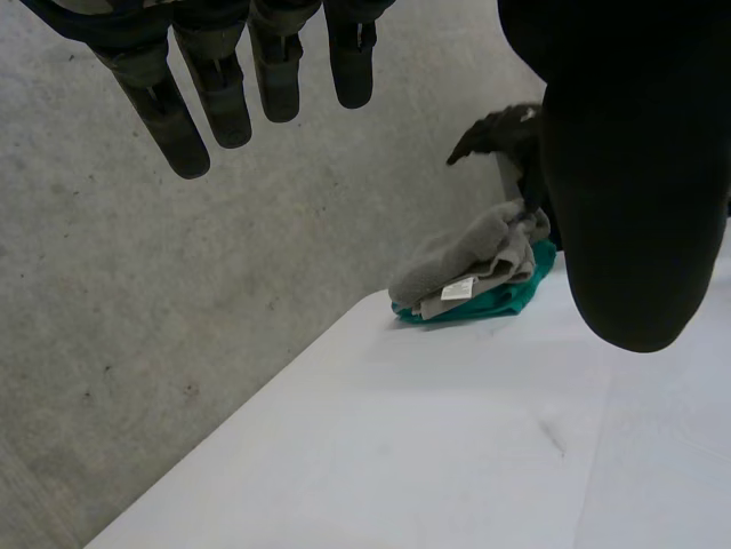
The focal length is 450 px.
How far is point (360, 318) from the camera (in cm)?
85.6
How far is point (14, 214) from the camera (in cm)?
54.2
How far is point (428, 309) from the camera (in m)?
0.64
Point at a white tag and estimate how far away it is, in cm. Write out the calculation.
Position in the image: (459, 291)
Opposite edges: (443, 288), (472, 288)
Size in the image = 472 - 443 = 29 px
True size ≈ 4.0 cm
Distance from the camera = focal length · true size / size in the image = 450 · 4.0 / 29 = 62.1 cm
